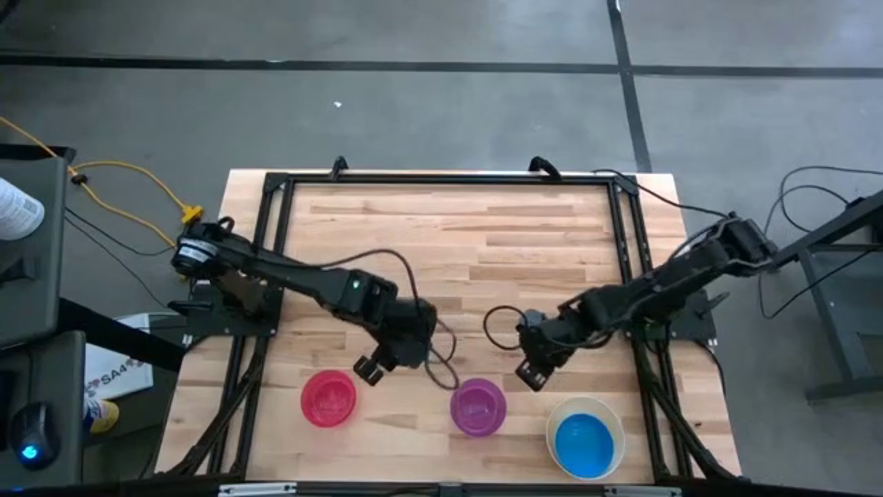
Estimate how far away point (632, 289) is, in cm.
69.7
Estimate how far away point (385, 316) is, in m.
0.69
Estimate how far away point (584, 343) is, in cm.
71.8
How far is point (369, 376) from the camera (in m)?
0.76
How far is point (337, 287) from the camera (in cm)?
65.2
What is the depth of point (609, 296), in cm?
70.5
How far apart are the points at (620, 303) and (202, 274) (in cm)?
64.3
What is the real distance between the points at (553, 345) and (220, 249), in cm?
53.5
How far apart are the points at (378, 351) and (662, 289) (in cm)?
48.5
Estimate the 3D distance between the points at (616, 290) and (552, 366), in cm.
21.5
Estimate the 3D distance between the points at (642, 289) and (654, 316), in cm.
26.5
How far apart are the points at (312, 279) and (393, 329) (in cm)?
14.7
